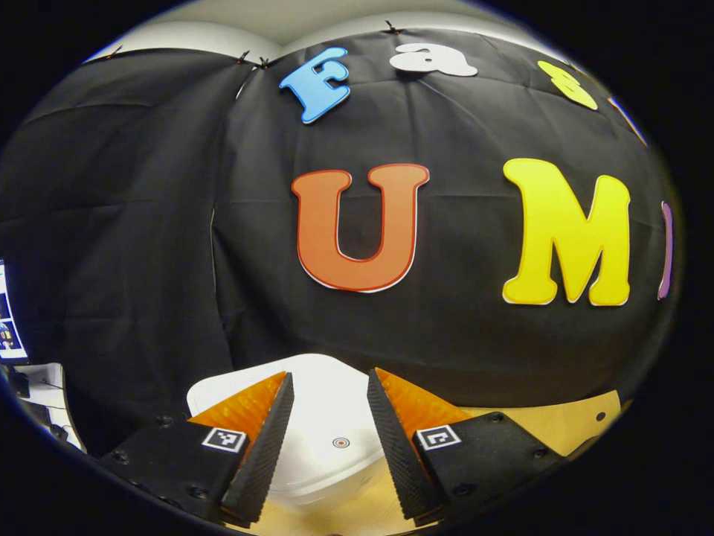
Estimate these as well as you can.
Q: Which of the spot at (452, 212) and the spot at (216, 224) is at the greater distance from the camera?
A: Of the spot at (452, 212) and the spot at (216, 224), the more distant from the viewpoint is the spot at (216, 224).
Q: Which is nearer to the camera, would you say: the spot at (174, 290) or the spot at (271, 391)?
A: Comparing how far the spot at (174, 290) and the spot at (271, 391) are from the camera, the nearer is the spot at (271, 391).
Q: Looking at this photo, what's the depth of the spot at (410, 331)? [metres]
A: The spot at (410, 331) sits 0.446 m from the camera.
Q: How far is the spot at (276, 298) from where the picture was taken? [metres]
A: The range from the camera to the spot at (276, 298) is 0.548 m.
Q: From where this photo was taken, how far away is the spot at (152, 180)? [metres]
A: The distance between the lens and the spot at (152, 180) is 0.411 m.
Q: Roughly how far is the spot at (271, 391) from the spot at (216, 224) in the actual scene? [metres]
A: Measured point to point, the spot at (271, 391) and the spot at (216, 224) are 0.610 m apart.
